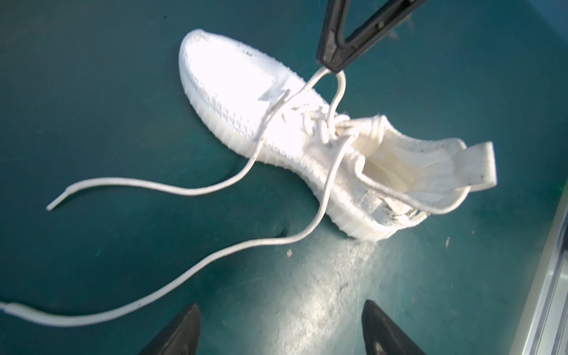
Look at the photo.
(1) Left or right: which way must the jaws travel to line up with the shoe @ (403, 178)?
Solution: Right.
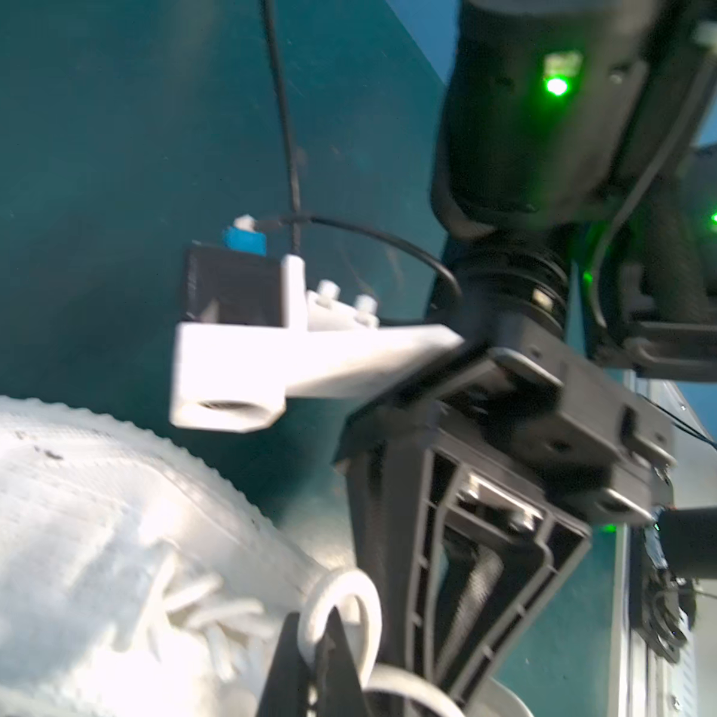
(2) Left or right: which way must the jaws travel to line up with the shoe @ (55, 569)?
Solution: Left.
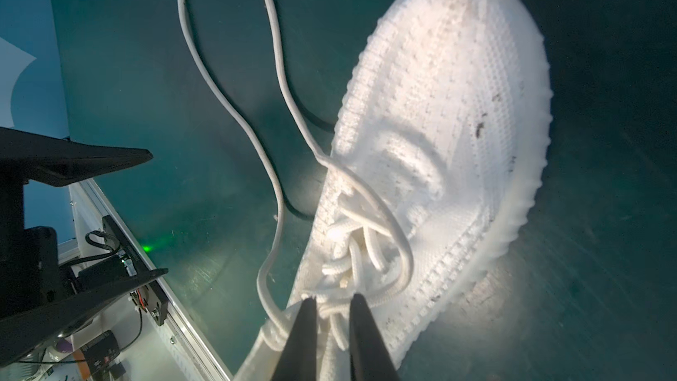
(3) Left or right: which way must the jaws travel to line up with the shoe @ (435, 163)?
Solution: Right.
